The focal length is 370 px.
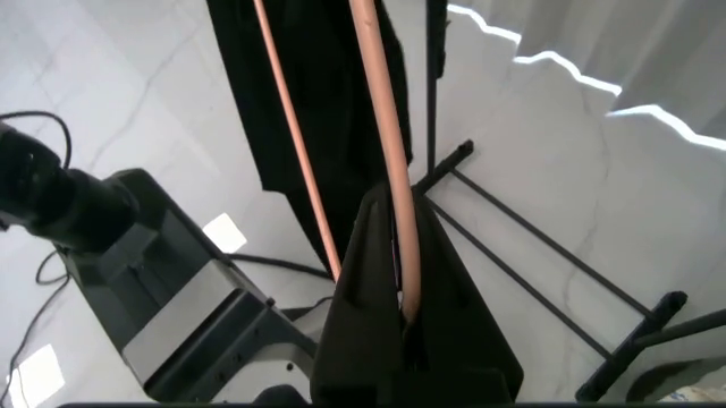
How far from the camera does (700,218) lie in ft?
3.441

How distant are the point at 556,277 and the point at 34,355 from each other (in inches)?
64.46

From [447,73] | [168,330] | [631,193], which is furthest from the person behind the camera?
[447,73]

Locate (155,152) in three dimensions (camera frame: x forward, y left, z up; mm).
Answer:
(1464, 819, 211)

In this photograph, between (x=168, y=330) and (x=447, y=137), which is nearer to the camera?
(x=168, y=330)

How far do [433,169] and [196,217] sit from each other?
33.07 inches

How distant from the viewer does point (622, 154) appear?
3.868 ft

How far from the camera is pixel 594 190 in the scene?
114.2 cm

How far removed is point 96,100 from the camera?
1672 mm

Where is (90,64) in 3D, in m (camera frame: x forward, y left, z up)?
(1.802, 1.343, 0.703)

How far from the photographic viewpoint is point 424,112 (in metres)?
1.375

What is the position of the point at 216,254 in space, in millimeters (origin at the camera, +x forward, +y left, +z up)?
(439, 172, -59)

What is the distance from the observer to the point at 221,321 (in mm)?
397

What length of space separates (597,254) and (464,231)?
38.0 cm

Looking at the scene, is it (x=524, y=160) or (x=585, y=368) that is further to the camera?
(x=524, y=160)

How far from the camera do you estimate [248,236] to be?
1.229m

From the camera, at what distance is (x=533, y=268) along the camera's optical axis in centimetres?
106.6

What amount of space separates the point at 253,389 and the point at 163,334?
11.8 cm

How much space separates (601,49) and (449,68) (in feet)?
1.700

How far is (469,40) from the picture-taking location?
151.1 cm

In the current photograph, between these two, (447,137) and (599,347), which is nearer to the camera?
(599,347)

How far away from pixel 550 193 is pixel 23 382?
1.764 meters

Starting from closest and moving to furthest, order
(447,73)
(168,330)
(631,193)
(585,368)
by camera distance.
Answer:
(168,330)
(585,368)
(631,193)
(447,73)
